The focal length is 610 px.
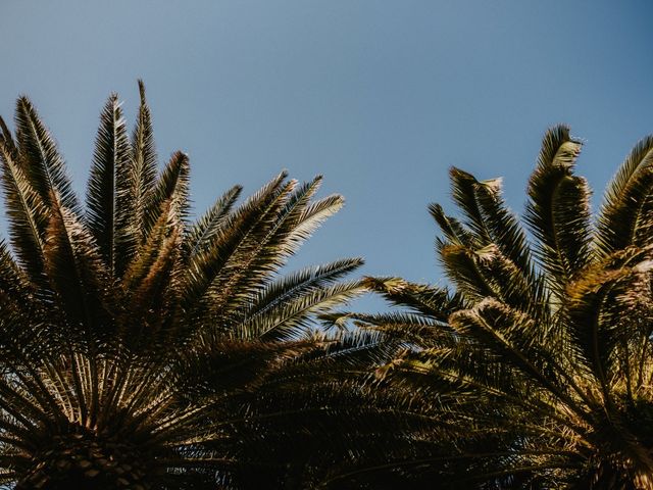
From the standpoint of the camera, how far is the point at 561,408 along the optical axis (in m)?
7.70

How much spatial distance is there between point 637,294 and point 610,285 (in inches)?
35.3

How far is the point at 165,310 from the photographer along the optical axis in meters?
6.72

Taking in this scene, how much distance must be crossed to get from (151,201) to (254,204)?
2.23 m

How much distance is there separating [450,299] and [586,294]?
96.1 inches

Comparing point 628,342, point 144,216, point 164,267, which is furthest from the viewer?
point 144,216

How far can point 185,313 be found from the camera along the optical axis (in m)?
6.97

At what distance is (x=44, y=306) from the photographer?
22.4ft

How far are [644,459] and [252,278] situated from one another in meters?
4.70

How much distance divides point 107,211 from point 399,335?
4.23 m

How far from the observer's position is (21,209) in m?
7.30

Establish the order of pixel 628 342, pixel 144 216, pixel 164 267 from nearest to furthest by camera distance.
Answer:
pixel 164 267
pixel 628 342
pixel 144 216

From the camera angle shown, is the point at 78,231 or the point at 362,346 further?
the point at 362,346

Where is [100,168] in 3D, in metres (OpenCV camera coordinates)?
(-3.13, -1.05, 8.44)

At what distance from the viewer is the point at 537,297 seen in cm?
791

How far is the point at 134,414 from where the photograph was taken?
24.4 feet

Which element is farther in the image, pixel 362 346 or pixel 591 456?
pixel 362 346

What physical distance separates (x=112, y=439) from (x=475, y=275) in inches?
184

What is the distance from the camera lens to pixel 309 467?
28.1ft

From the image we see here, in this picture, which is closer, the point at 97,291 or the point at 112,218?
the point at 97,291

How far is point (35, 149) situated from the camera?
8.44 meters

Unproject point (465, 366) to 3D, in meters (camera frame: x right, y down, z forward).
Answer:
(1.71, 1.50, 7.46)

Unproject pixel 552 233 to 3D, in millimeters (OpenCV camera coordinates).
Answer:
(2894, -150, 7789)
